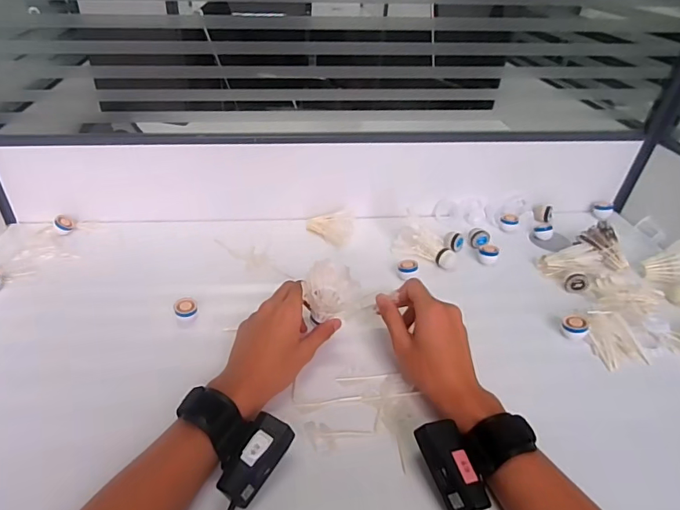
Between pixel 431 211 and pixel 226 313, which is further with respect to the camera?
pixel 431 211

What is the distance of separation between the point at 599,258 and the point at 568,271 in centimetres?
5.7

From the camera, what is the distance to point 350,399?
45.1cm

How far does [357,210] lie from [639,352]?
42.0 centimetres

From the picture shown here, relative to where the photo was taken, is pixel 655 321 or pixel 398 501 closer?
pixel 398 501

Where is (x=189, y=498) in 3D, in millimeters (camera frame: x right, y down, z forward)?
(-119, 192, 339)

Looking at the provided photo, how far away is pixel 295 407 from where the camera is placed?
435mm

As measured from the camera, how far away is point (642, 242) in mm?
731

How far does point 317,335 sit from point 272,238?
23.4 cm

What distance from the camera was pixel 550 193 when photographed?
2.507ft

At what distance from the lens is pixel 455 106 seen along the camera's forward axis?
989 millimetres

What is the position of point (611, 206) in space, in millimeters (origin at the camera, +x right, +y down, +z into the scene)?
(451, -82, 790)

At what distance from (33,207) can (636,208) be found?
0.972 m

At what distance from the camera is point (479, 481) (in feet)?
1.180

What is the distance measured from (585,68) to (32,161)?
3.138 ft

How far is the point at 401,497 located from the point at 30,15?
2.777ft

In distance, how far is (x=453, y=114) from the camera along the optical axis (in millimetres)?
1028

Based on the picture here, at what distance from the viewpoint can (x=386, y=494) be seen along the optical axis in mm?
382

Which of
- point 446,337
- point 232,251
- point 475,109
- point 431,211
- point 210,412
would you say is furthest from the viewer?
point 475,109

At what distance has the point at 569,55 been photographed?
864 mm

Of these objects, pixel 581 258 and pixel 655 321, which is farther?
pixel 581 258

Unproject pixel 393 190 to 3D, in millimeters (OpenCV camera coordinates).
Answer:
(87, -107, 749)

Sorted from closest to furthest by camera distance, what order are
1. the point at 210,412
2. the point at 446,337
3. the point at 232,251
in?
the point at 210,412 < the point at 446,337 < the point at 232,251
